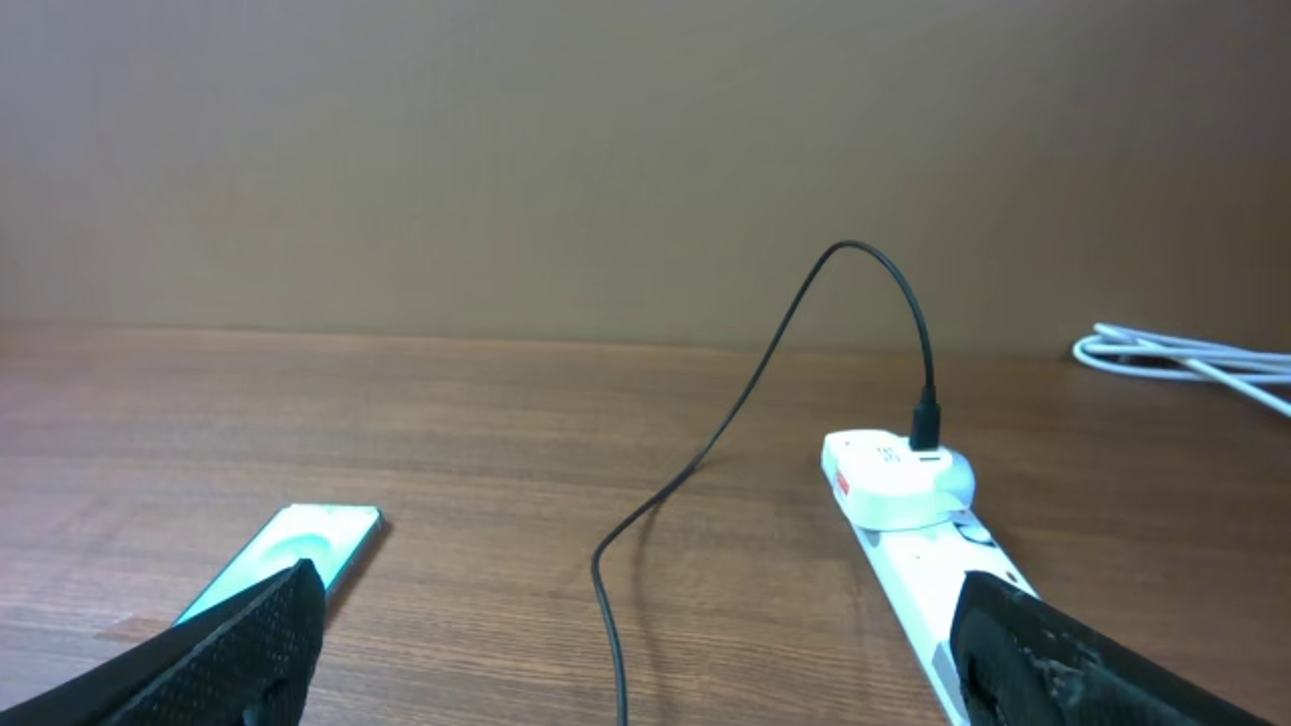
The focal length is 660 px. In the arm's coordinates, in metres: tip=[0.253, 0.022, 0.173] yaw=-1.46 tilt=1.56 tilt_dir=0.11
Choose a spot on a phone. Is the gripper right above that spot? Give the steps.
Phone: pixel (325, 533)
Going straight down, the gripper lands: below the image
Error right in the image ≈ -0.190 m
Error up in the image ≈ 0.231 m
Image right, in the arm's axes = (cos(yaw), sin(yaw)) = (cos(-1.46), sin(-1.46)) = (0.111, -0.994)
Image up, in the arm's axes = (-sin(yaw), cos(yaw)) = (0.994, 0.111)
Move = error right × image right + error up × image up = -0.190 × (0.111, -0.994) + 0.231 × (0.994, 0.111) = (0.209, 0.215) m
Goal = tip + move = (0.253, 0.022) + (0.209, 0.215) = (0.462, 0.237) m
Length of the move = √(0.209² + 0.215²) = 0.300 m
Lined up (within 0.02 m)? 0.300 ≥ 0.02, so no
